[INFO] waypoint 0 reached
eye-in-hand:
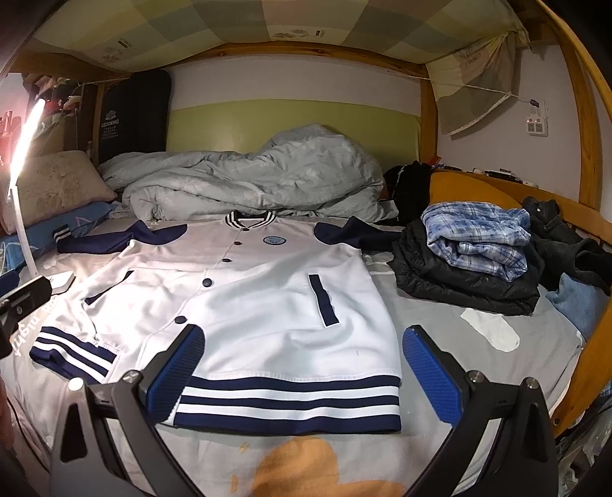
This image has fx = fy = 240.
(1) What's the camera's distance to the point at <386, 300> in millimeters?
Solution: 349
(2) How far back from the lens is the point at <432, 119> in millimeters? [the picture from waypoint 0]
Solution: 1051
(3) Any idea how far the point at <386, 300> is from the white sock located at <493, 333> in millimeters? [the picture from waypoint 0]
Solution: 183
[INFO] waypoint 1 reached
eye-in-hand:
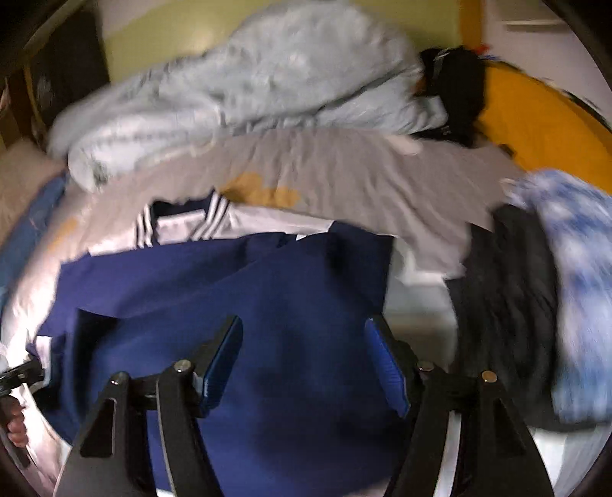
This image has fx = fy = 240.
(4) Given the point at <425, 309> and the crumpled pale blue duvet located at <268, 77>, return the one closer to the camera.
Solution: point at <425, 309>
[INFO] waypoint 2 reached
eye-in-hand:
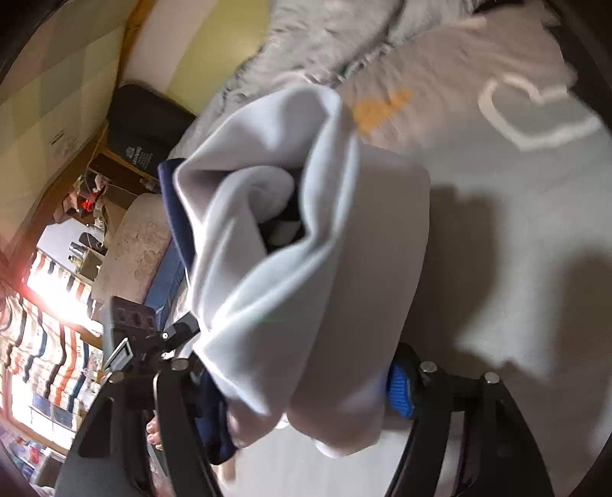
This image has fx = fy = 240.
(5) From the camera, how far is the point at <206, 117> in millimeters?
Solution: 697
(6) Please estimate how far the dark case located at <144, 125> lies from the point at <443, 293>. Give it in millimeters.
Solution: 1370
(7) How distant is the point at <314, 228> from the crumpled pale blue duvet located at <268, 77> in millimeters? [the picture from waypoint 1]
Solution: 363
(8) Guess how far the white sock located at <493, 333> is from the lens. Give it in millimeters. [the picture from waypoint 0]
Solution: 239
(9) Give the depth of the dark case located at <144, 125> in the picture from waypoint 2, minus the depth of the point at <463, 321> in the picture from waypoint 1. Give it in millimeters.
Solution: 708
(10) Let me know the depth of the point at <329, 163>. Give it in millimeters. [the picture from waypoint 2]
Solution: 72
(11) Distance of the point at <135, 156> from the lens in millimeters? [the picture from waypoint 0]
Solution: 817
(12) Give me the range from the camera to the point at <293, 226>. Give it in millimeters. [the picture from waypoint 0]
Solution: 736
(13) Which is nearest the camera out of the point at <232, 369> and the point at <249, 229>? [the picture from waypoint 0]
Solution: point at <232, 369>
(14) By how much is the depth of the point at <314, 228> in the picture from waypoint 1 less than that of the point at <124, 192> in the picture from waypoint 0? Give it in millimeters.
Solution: 524
